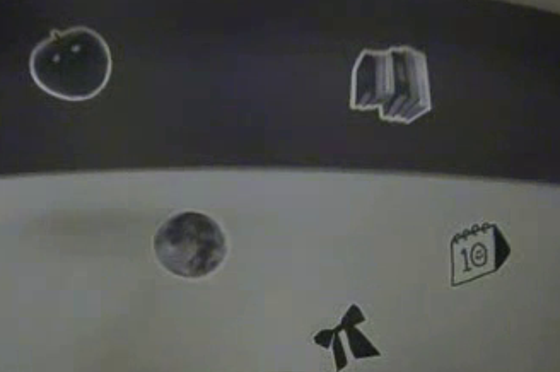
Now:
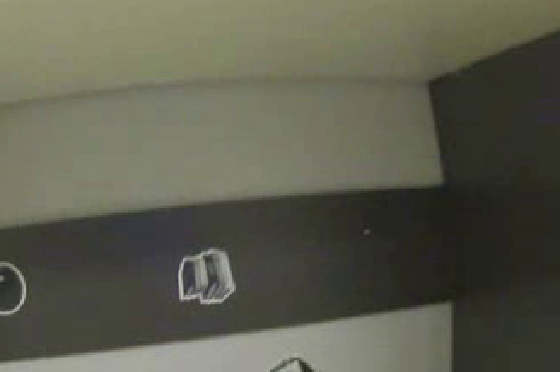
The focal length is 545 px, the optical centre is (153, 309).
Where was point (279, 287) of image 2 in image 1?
[487, 120]
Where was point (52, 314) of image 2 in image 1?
[149, 107]
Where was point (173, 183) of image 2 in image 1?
out of view
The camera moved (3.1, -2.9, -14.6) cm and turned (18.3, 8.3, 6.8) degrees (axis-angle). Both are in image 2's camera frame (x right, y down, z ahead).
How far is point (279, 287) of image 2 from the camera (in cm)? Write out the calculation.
In image 1: (487, 120)
Lens distortion: too large to triangulate
Depth: about 43.2 cm
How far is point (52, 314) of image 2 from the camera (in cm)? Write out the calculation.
In image 1: (149, 107)
Lens distortion: too large to triangulate
Depth: about 42.4 cm
